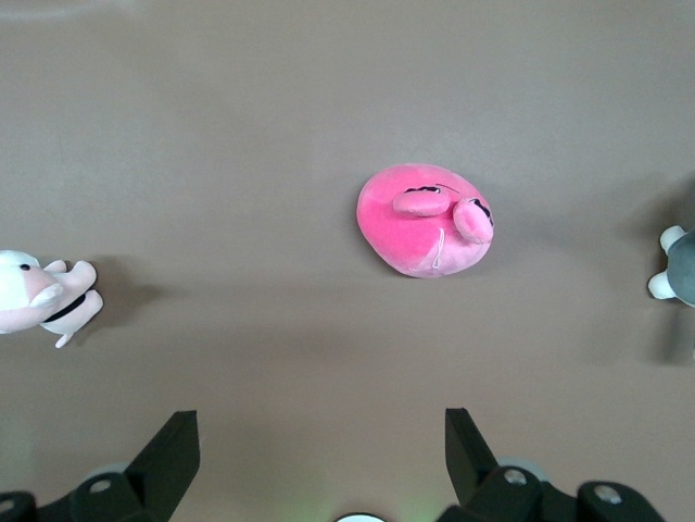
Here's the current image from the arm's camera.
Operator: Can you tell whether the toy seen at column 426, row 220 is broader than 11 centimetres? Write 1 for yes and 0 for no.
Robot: 1
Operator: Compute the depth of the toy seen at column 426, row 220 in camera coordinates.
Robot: Roughly 0.51 metres from the viewpoint.
